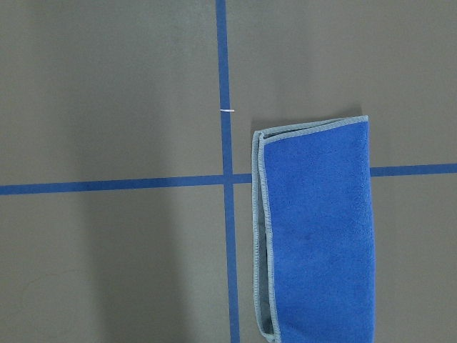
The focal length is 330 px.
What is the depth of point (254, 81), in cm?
34.3
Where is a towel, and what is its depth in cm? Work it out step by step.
Position in the image: (313, 214)
Edge pixels: (253, 231), (372, 229)
Apparent span = sqrt((372 - 253)^2 + (231 - 229)^2) = 119 px
Actual span: about 12.5 cm
Distance = focal length * actual span / apparent span = 330 * 12.5 / 119 = 34.7 cm
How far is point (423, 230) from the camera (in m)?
0.358
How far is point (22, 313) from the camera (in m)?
0.355
